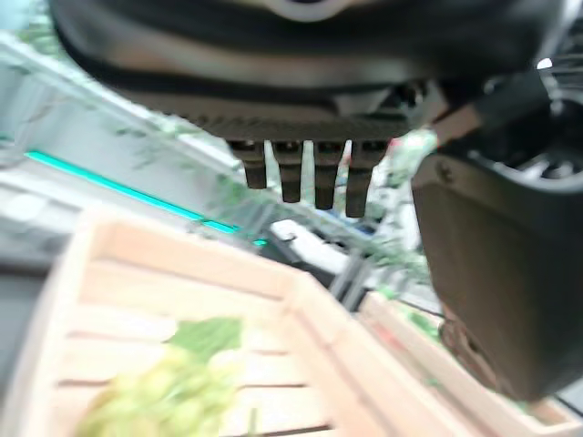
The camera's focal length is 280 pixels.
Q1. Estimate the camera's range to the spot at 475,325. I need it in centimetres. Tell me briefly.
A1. The depth of the spot at 475,325 is 8.9 cm.

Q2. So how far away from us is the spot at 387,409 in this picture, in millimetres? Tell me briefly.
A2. Measured from the camera, the spot at 387,409 is 303 mm away.

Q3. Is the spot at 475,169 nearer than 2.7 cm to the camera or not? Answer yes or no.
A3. No.

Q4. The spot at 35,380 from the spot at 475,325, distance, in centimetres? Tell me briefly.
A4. The distance of the spot at 35,380 from the spot at 475,325 is about 23.5 cm.

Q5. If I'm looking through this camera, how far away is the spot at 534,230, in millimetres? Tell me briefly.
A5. In camera coordinates, the spot at 534,230 has a depth of 60 mm.

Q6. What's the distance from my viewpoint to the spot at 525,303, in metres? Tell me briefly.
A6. In camera coordinates, the spot at 525,303 has a depth of 0.071 m.

